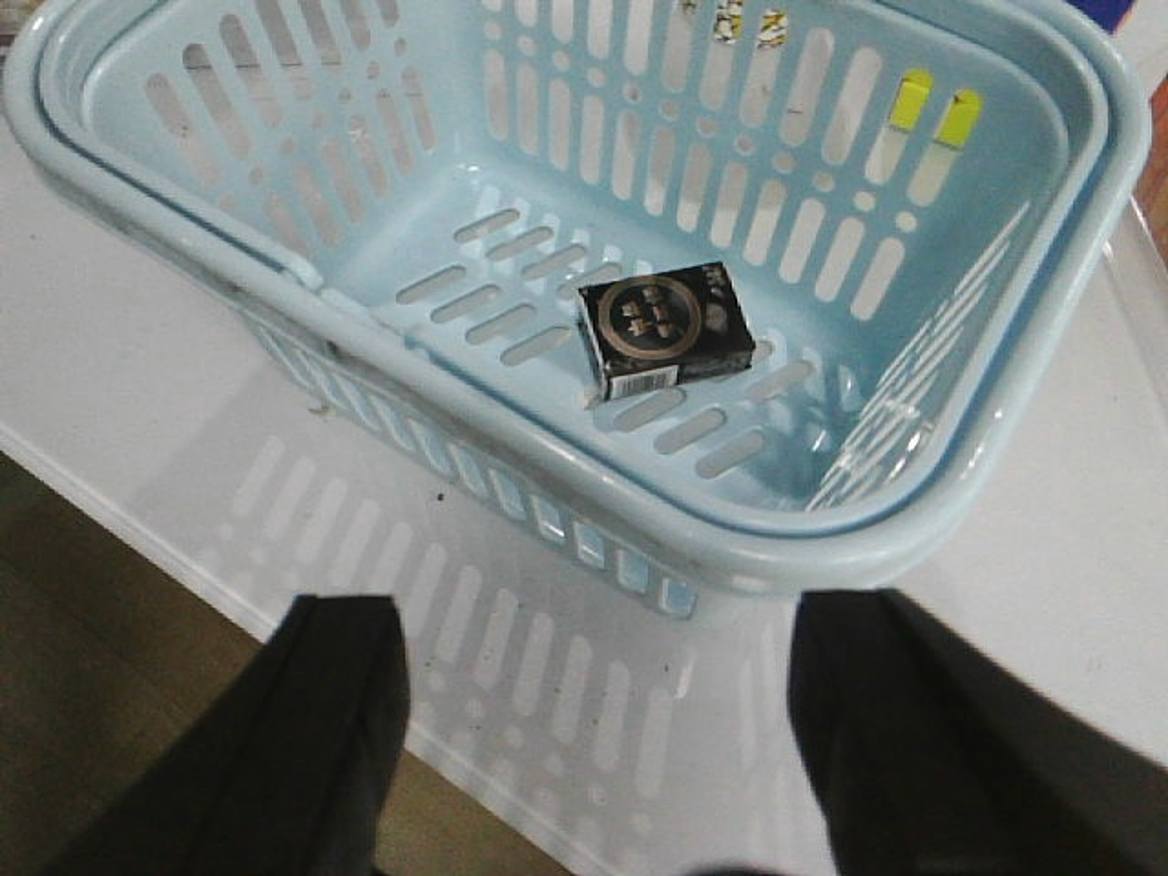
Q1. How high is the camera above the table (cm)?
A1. About 38.0 centimeters

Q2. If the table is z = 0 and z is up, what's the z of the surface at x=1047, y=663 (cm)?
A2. About 0.0 centimeters

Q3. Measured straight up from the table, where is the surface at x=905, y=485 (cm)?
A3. About 18.5 centimeters

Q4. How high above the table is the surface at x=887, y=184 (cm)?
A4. About 10.4 centimeters

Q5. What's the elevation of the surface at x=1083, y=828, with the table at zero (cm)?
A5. About 30.5 centimeters

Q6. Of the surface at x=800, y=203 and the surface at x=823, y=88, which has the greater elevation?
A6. The surface at x=823, y=88

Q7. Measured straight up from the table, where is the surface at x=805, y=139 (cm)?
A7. About 10.7 centimeters

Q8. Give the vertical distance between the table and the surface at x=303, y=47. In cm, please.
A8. About 12.3 centimeters

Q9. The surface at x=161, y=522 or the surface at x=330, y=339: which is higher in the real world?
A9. The surface at x=330, y=339

